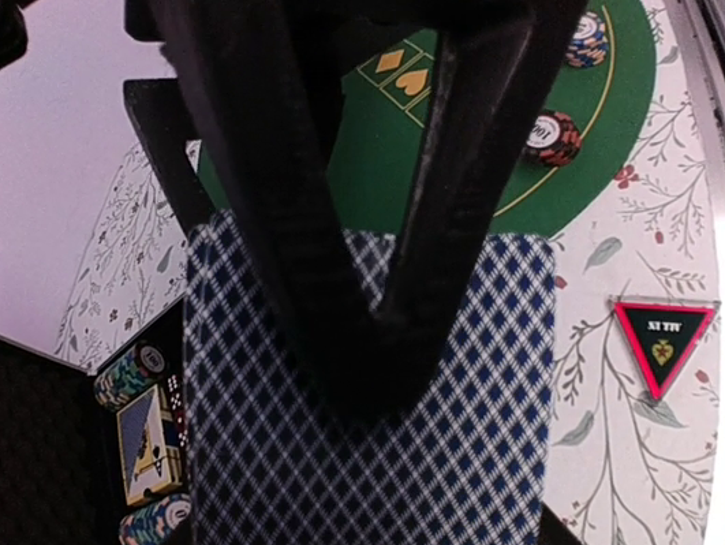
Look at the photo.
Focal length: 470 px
Q: checking depth order, point <539, 396> or point <590, 325> nearer the camera? Reply in plain English.
A: That would be point <539, 396>.
Q: Tell me which of point <18, 358> and point <37, 138> is more distant from the lens. Reply in plain English.
A: Point <37, 138> is more distant.
Q: By how much does the camera's distance to point <89, 482> exceed its distance to point <688, 540>? Reply in plain English.
A: 16.4 centimeters farther.
